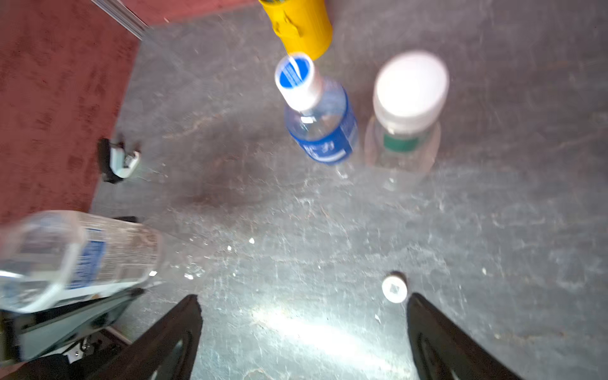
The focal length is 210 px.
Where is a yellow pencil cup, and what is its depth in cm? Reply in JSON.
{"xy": [298, 17], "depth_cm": 31.6}
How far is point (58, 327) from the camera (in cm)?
16.4
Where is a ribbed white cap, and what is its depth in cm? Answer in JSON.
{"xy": [298, 81], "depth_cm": 14.9}
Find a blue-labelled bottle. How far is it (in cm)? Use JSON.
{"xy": [319, 116], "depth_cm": 17.7}
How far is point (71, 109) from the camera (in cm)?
54.7
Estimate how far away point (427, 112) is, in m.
0.122
